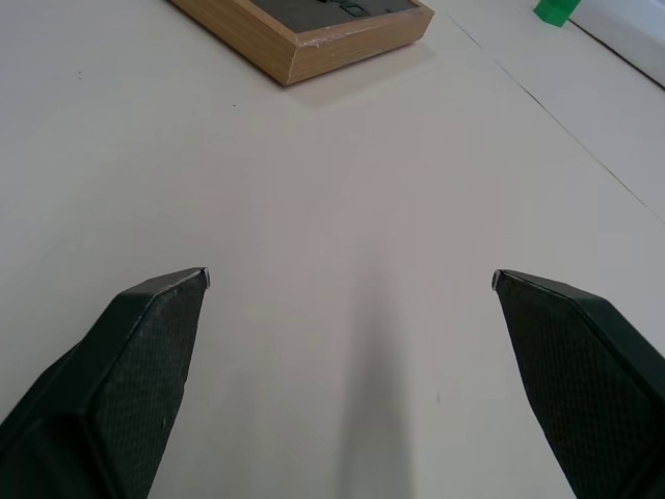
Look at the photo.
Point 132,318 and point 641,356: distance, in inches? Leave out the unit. 3.1
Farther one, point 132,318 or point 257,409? point 257,409
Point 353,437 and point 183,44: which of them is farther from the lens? point 183,44
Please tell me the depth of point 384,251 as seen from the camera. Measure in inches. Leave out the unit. 6.5
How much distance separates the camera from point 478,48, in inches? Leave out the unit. 13.5
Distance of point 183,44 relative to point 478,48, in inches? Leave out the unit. 9.9
